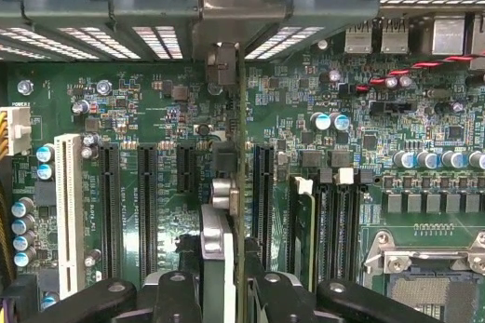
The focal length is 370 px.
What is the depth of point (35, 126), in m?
0.196
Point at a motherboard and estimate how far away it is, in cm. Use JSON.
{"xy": [370, 190], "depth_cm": 19.9}
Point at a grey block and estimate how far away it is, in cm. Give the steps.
Pixel: (45, 189)
Edge pixels: (45, 181), (45, 206)
Apparent span = 206 − 181 = 25 px
Real span ≈ 1.3 cm
Distance = focal length × real span / apparent span = 370 × 1.3 / 25 = 19.2 cm
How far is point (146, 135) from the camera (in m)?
0.196
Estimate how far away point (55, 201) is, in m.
0.195
